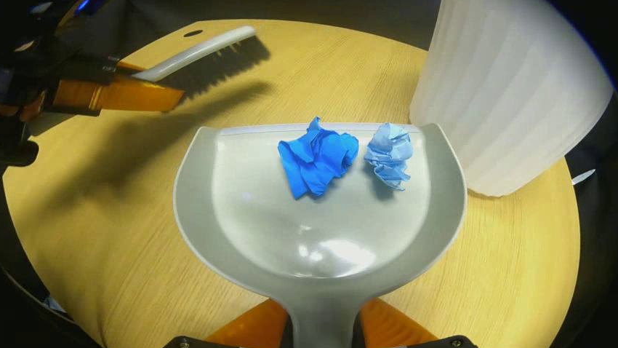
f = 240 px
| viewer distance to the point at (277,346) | 2.9 in |
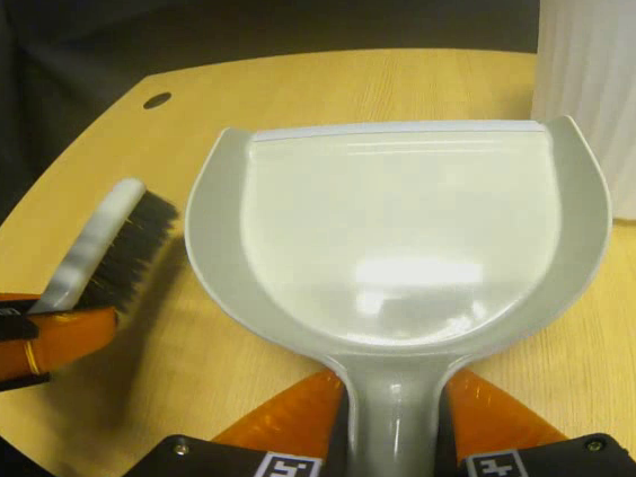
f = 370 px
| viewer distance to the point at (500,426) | 3.3 in |
